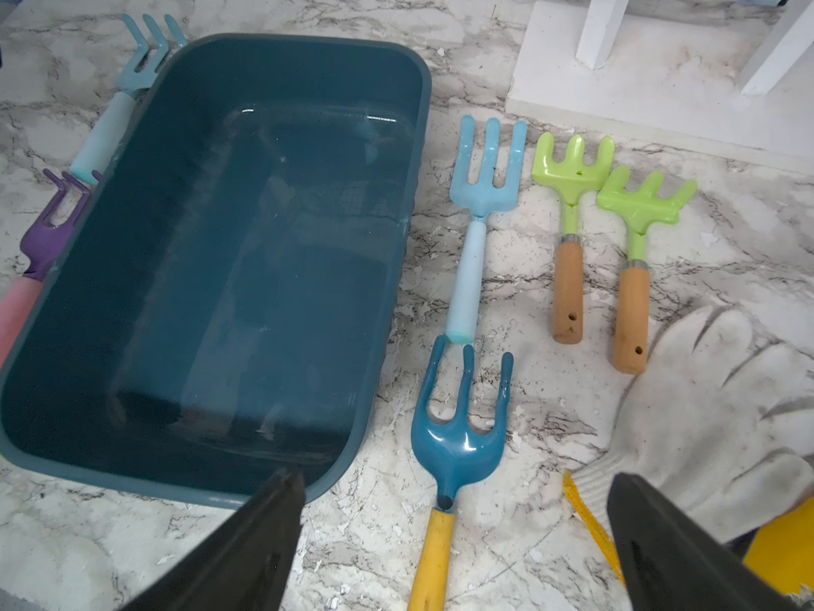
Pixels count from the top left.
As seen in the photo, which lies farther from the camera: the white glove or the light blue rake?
The light blue rake is deeper.
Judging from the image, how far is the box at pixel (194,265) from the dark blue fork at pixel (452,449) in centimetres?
About 27.6 centimeters, straight-line.
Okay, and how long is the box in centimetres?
It comes to about 35.2 centimeters.
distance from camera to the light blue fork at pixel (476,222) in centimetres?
The depth is 30.2 centimeters.
